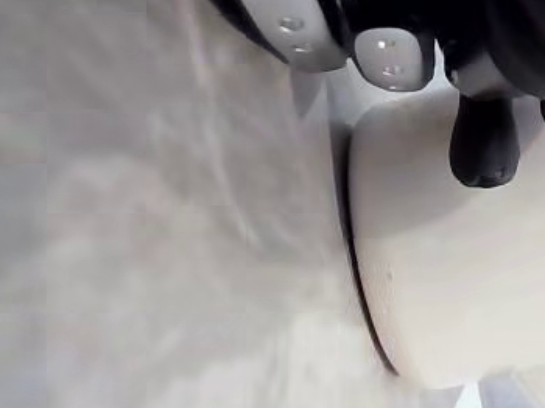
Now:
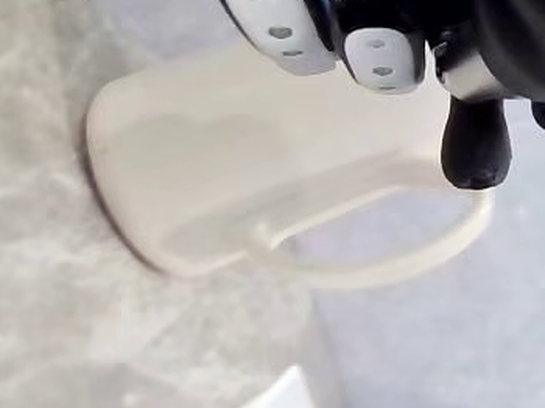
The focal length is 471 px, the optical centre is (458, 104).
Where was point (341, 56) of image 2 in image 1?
on the gripper
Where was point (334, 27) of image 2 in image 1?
on the gripper
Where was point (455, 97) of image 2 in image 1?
on the gripper
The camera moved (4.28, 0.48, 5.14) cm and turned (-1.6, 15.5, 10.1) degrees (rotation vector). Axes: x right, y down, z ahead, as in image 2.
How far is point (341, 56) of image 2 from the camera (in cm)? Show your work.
Match in image 1: it moves with the camera, so can't triangulate
Estimated depth ~ 11.3 cm
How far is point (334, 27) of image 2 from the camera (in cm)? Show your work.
Match in image 1: it moves with the camera, so can't triangulate
Estimated depth ~ 10.6 cm
